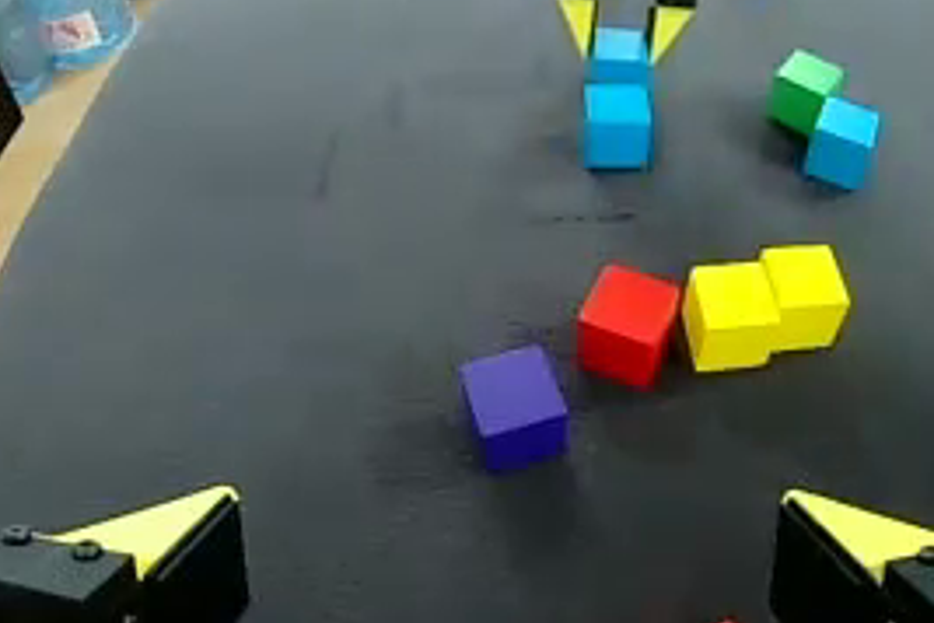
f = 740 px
Prompt: Estimate the red cube at x=631, y=306's real width, not how big it looks in the image. Tell me briefly.
Response: To grasp the red cube at x=631, y=306, the gripper must open about 3 centimeters.

Prompt: I'm wondering whether the purple cube at x=515, y=400 is less wide than 1 centimeter. Reply YES or NO.
Response: NO

